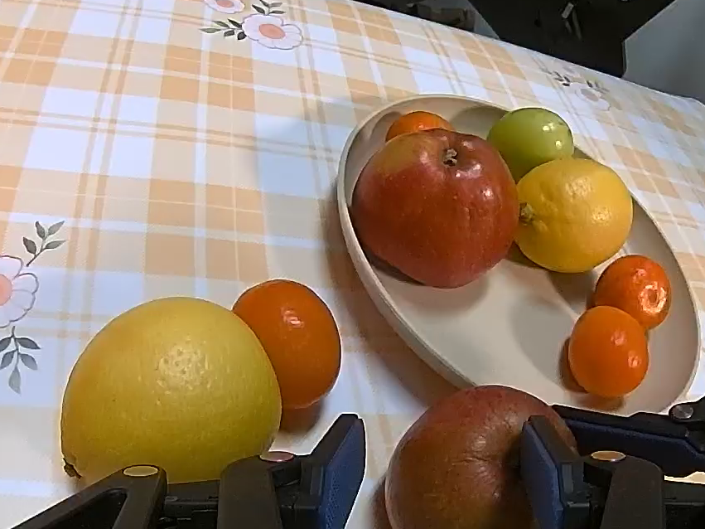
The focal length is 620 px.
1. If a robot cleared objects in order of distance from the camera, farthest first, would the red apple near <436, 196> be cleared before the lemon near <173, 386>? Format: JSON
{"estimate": "yes"}
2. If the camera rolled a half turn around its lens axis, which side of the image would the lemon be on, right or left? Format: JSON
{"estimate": "right"}
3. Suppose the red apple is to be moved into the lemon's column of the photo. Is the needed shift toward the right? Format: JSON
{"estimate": "no"}
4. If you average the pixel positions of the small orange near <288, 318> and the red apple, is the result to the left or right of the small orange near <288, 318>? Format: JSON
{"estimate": "right"}
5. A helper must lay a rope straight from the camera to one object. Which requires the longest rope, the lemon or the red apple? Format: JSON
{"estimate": "the red apple"}
